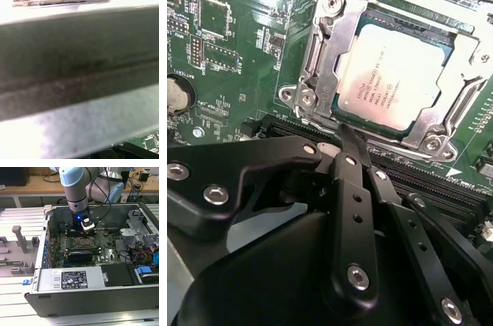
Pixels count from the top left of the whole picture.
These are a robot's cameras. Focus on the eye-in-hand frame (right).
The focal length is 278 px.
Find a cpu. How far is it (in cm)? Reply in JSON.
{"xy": [396, 77], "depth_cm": 12.9}
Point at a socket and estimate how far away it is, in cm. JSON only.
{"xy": [316, 60], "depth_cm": 13.5}
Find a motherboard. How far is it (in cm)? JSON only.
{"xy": [226, 68], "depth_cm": 15.4}
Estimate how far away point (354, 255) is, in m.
0.07
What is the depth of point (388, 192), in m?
0.12
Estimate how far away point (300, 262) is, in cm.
7.1
